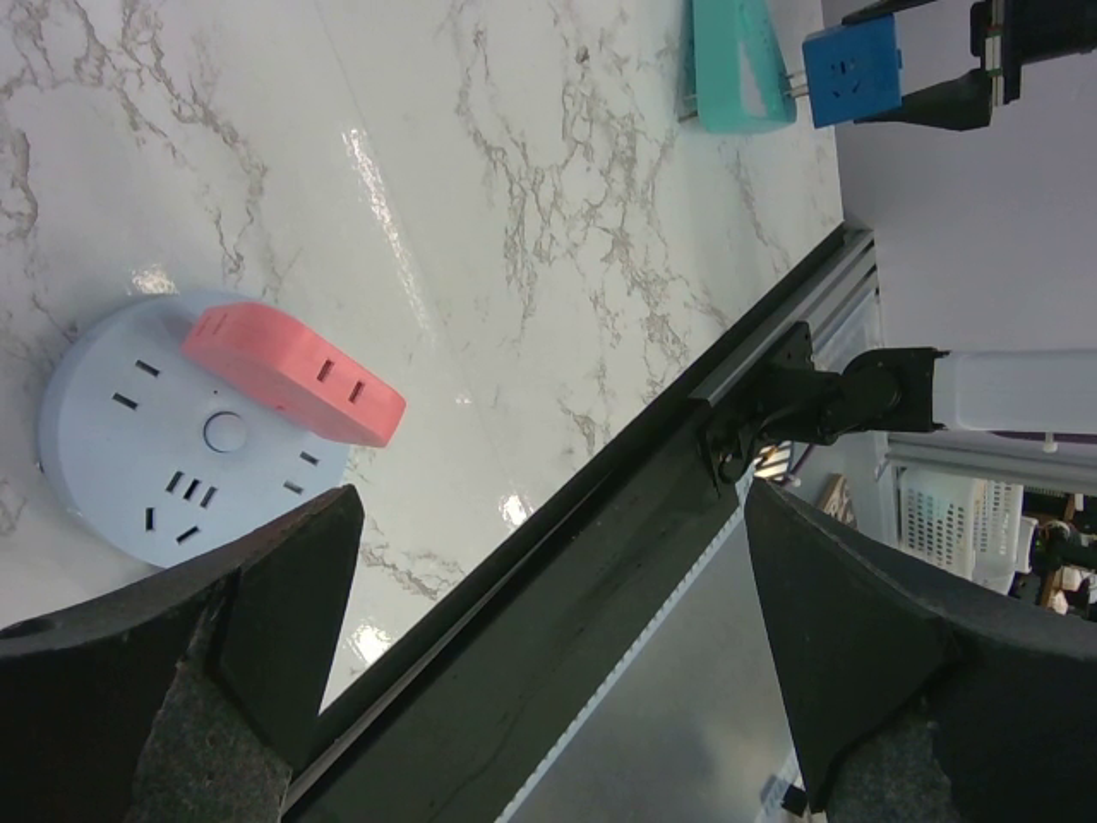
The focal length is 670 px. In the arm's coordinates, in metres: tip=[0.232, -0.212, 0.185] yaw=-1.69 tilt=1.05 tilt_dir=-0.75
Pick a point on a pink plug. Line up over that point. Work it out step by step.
Pink plug: at (292, 374)
Where the gripper would land: (276, 436)
Error right in the picture ≈ -0.017 m (as if seen from straight overhead; perspective puts the point's pixel right of the landing spot)
Error up in the picture ≈ 0.025 m
Picture right, in the arm's axes = (cos(yaw), sin(yaw)) = (cos(-1.69), sin(-1.69)) = (-0.119, -0.993)
Picture up, in the arm's axes = (-sin(yaw), cos(yaw)) = (0.993, -0.119)
Move = error right × picture right + error up × picture up = -0.017 × (-0.119, -0.993) + 0.025 × (0.993, -0.119) = (0.027, 0.014) m
Target = tip + move = (0.232, -0.212) + (0.027, 0.014) = (0.259, -0.198) m
Length of the move = √(0.027² + 0.014²) = 0.030 m
Lined up to begin with (within 0.02 m)? 0.030 ≥ 0.02, so no
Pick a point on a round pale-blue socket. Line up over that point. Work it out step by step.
Round pale-blue socket: at (146, 455)
Where the gripper would land: (276, 436)
Error right in the picture ≈ -0.044 m
Error up in the picture ≈ -0.002 m
Picture right, in the arm's axes = (cos(yaw), sin(yaw)) = (cos(-1.69), sin(-1.69)) = (-0.119, -0.993)
Picture up, in the arm's axes = (-sin(yaw), cos(yaw)) = (0.993, -0.119)
Move = error right × picture right + error up × picture up = -0.044 × (-0.119, -0.993) + (-0.002) × (0.993, -0.119) = (0.003, 0.044) m
Target = tip + move = (0.232, -0.212) + (0.003, 0.044) = (0.235, -0.168) m
Length of the move = √(0.003² + 0.044²) = 0.044 m
Lined up to begin with (within 0.02 m)? 0.044 ≥ 0.02, so no
